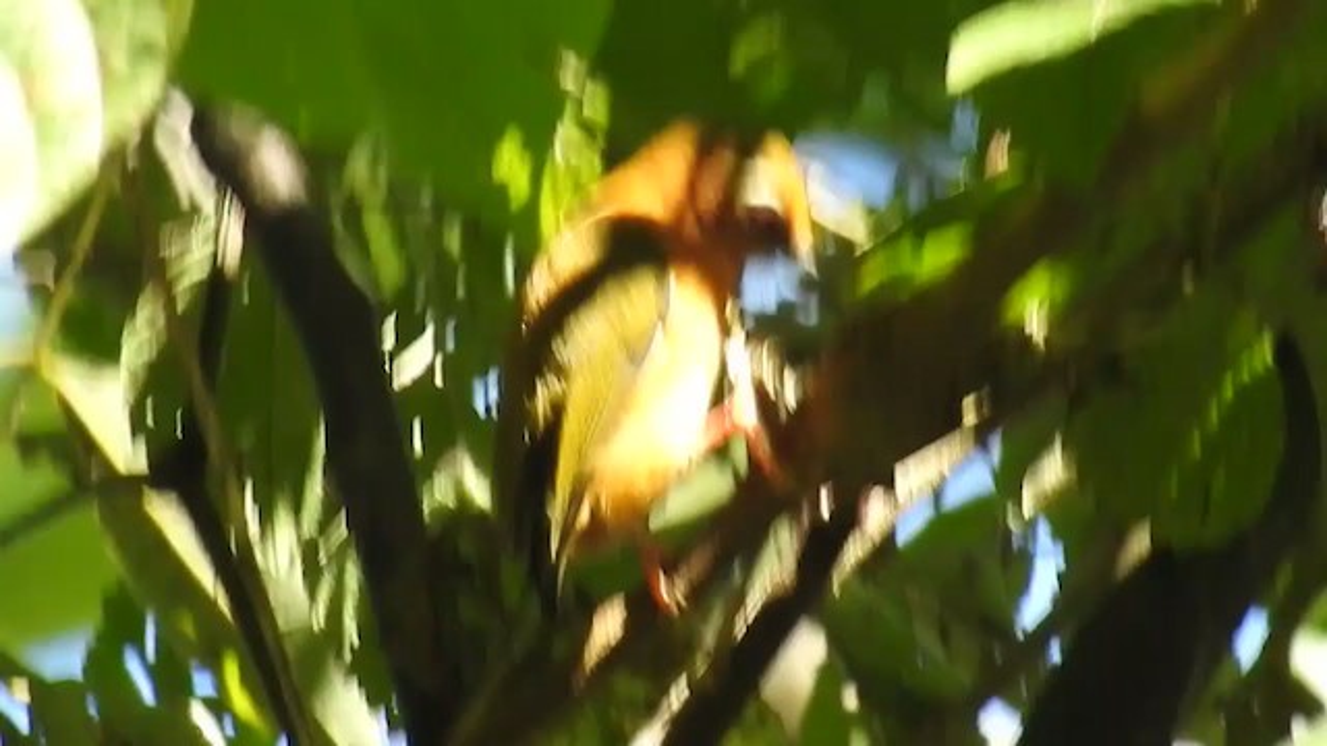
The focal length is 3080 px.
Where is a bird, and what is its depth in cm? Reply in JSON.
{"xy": [639, 347], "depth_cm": 57.6}
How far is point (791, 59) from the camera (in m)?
0.411
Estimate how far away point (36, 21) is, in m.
0.356
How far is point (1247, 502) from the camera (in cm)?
48.5
